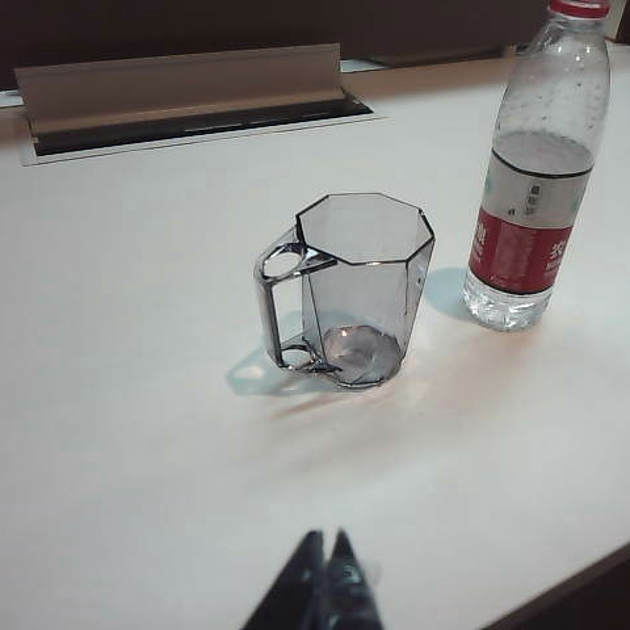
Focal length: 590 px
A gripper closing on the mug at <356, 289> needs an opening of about 9.8 centimetres.
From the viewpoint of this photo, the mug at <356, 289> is 33.0 centimetres away.
